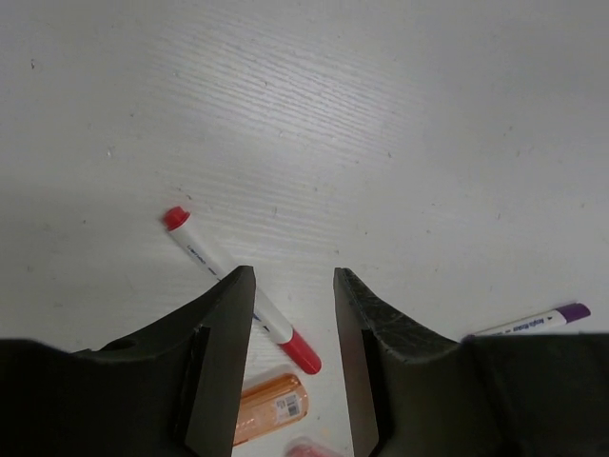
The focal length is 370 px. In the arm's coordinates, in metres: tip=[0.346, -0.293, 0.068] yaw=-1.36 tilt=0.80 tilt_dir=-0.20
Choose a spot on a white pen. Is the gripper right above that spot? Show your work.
White pen: at (270, 316)
Where the gripper would land: (258, 248)
Offset right in the picture ≈ 0.005 m
Offset up in the picture ≈ -0.038 m
Picture right, in the arm's axes = (cos(yaw), sin(yaw)) = (cos(-1.36), sin(-1.36)) = (0.209, -0.978)
Picture up, in the arm's axes = (-sin(yaw), cos(yaw)) = (0.978, 0.209)
Move = offset right × picture right + offset up × picture up = 0.005 × (0.209, -0.978) + (-0.038) × (0.978, 0.209) = (-0.036, -0.013) m
New position = tip + move = (0.346, -0.293) + (-0.036, -0.013) = (0.310, -0.306) m
Distance to move = √((-0.036)² + (-0.013)²) = 0.038 m
Lined up (within 0.02 m)? 0.038 ≥ 0.02, so no
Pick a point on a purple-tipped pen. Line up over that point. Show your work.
Purple-tipped pen: at (533, 325)
Where the gripper would land: (258, 248)
Offset right in the picture ≈ 0.216 m
Offset up in the picture ≈ -0.080 m
Picture right, in the arm's axes = (cos(yaw), sin(yaw)) = (cos(-1.36), sin(-1.36)) = (0.209, -0.978)
Picture up, in the arm's axes = (-sin(yaw), cos(yaw)) = (0.978, 0.209)
Move = offset right × picture right + offset up × picture up = 0.216 × (0.209, -0.978) + (-0.080) × (0.978, 0.209) = (-0.033, -0.228) m
New position = tip + move = (0.346, -0.293) + (-0.033, -0.228) = (0.313, -0.521) m
Distance to move = √((-0.033)² + (-0.228)²) = 0.230 m
Lined up before the move (within 0.02 m)? 0.230 ≥ 0.02, so no
